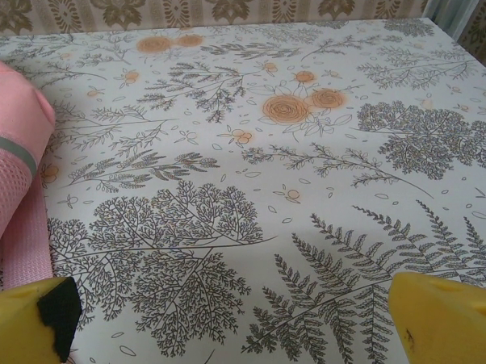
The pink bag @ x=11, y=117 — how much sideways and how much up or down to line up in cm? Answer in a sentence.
You point straight at the pink bag @ x=11, y=117 after moving 14 centimeters to the left and 2 centimeters up.

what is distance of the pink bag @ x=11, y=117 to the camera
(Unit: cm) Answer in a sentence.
The estimated depth of the pink bag @ x=11, y=117 from the camera is 20 centimeters.

